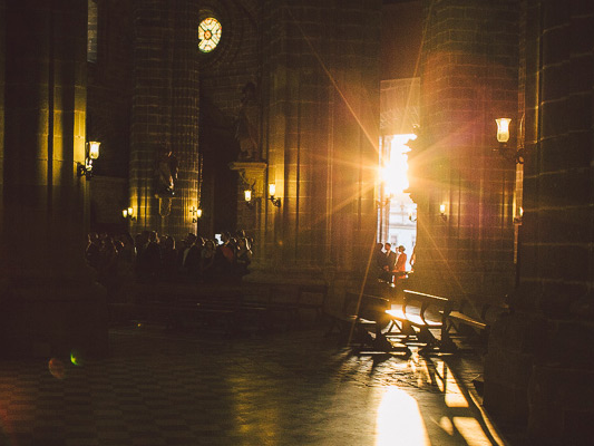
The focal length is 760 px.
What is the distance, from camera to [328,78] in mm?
14960

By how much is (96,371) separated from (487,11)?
43.9 feet

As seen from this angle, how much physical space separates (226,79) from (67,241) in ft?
86.3

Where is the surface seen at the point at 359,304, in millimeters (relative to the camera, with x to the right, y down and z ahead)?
(942, 1236, 11429)

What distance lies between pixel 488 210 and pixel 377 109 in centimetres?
426

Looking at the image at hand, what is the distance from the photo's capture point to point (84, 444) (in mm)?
5564

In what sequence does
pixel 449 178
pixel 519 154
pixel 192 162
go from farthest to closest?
pixel 192 162, pixel 449 178, pixel 519 154

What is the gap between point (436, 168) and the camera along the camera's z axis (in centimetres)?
1836

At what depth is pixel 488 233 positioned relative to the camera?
17.8 meters

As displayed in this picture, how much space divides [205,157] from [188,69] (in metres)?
9.77

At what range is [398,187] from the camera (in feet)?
127

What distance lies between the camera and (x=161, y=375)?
8431mm

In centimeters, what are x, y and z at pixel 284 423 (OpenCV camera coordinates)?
(-10, 167, 630)

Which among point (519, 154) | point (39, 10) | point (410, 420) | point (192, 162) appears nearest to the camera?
point (410, 420)

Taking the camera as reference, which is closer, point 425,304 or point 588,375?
point 588,375

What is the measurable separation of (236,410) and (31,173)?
4.71 metres

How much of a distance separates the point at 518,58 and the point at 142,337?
37.8 ft

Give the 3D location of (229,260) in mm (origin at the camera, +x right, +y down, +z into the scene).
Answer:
(-1468, 806, 16360)

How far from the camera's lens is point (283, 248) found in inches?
582

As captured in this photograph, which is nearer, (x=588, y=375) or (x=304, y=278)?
(x=588, y=375)

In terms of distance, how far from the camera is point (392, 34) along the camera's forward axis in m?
27.2

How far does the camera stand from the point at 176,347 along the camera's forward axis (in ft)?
35.1

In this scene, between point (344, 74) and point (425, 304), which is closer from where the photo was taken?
point (425, 304)
